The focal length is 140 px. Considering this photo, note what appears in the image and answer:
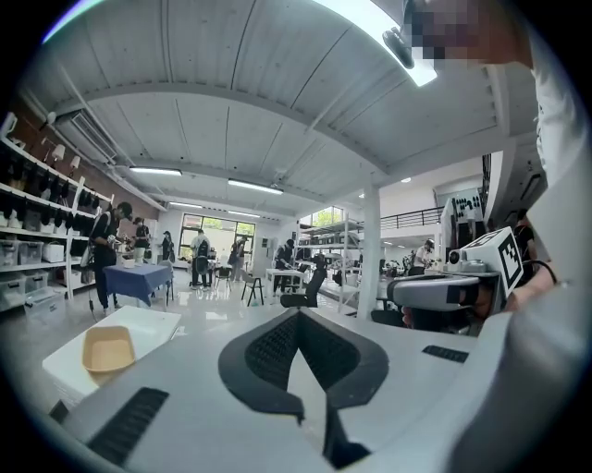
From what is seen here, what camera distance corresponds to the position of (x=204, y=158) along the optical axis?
229.8 centimetres

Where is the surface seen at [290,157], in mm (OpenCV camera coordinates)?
(-103, -1494, 2321)

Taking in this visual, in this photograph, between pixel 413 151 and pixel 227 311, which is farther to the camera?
pixel 227 311

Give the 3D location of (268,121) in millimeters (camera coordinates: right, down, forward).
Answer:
(-375, -1595, 1534)

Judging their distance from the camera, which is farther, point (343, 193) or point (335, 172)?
point (343, 193)

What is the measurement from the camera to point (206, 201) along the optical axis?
13.687 feet

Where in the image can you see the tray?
(108, 349)

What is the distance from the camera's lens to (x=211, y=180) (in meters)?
3.199

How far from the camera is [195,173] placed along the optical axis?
2.484 m

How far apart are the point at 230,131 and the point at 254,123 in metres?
0.437

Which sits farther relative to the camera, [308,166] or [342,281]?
[308,166]

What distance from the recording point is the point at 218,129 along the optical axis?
1.621 metres

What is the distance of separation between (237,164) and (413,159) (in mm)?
3280

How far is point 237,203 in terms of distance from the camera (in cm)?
457.5

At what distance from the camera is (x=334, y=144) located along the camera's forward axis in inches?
65.28

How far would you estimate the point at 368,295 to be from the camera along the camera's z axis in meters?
2.260

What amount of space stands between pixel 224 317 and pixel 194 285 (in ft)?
5.801

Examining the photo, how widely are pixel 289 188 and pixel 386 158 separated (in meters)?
2.257
